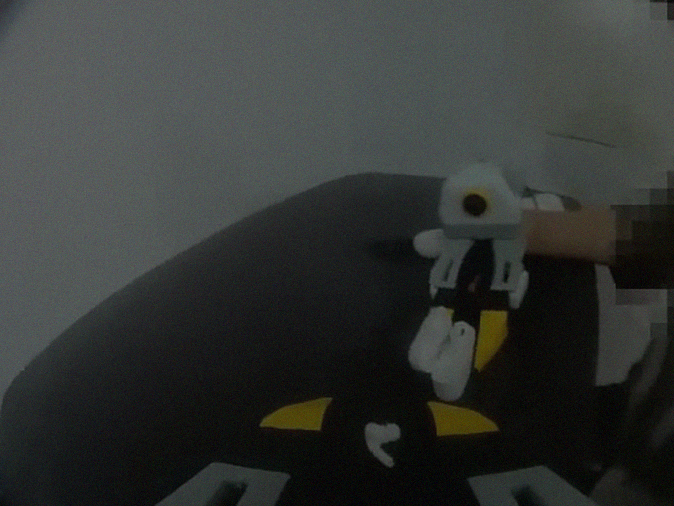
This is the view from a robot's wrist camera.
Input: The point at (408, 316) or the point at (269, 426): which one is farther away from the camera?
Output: point at (408, 316)
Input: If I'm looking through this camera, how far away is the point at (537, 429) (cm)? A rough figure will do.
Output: 13
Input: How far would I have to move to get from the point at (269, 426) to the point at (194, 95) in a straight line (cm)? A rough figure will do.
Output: 65
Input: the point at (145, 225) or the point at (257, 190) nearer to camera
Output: point at (145, 225)
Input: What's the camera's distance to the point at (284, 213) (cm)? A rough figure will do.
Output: 65
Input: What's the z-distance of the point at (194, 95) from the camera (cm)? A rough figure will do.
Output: 50
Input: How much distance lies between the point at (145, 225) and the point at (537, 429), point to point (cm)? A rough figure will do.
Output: 67
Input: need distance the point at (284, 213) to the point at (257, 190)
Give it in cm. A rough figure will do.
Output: 12
